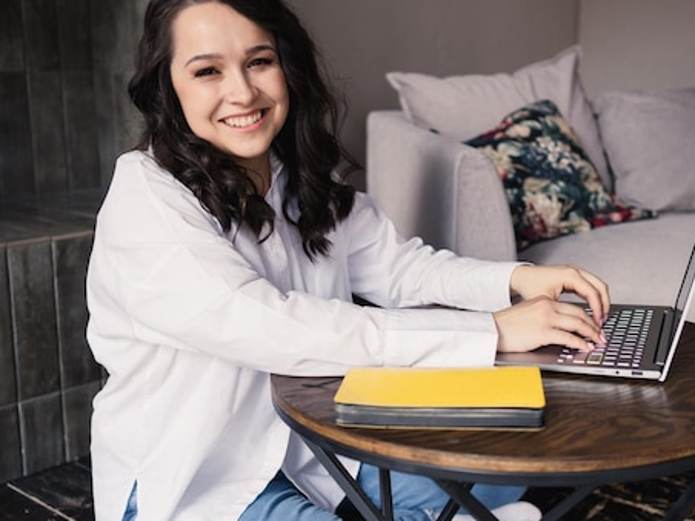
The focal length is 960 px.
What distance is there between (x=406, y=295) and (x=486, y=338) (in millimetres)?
479

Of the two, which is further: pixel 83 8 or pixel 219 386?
pixel 83 8

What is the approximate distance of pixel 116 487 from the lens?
5.12 ft

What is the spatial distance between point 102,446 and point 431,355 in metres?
0.62

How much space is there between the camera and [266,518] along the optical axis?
1460 mm

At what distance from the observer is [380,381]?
46.5 inches

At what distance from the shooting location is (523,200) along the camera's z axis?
2.45 m

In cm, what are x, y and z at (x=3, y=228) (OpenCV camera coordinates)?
(-79, -7, 224)

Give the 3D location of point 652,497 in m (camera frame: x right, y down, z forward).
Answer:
(0.64, 0.49, 1.97)

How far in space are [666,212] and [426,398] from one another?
1864 millimetres

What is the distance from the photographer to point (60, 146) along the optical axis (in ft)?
9.09

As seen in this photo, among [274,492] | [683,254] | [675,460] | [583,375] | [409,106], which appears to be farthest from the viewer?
[409,106]

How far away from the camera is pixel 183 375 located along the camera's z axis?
1.45 m

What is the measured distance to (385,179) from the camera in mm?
2592

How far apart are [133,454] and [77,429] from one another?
79 cm

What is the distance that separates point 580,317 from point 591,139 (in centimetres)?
165

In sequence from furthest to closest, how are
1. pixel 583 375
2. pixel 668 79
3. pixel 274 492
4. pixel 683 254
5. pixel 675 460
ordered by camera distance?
pixel 668 79
pixel 683 254
pixel 274 492
pixel 583 375
pixel 675 460

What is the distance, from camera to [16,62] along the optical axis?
2.65m

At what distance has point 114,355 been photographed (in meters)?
1.52

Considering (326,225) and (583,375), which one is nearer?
(583,375)

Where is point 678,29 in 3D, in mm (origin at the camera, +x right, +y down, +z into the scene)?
(1449, -1009, 4165)

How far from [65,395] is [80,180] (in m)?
0.83

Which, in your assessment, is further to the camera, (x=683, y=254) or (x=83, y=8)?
(x=83, y=8)
